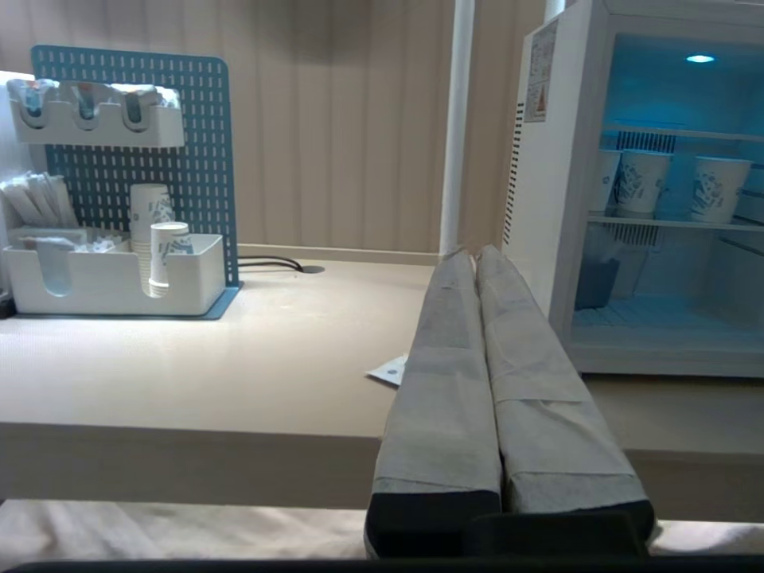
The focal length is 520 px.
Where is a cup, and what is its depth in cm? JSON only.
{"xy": [720, 172], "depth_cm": 71.3}
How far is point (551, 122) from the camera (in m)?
0.670
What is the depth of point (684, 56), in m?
0.645
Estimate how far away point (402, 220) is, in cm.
117.9
